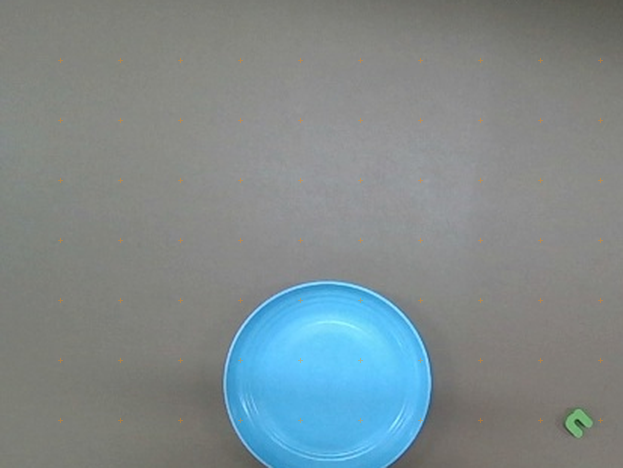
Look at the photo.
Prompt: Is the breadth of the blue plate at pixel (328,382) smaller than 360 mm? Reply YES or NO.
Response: YES

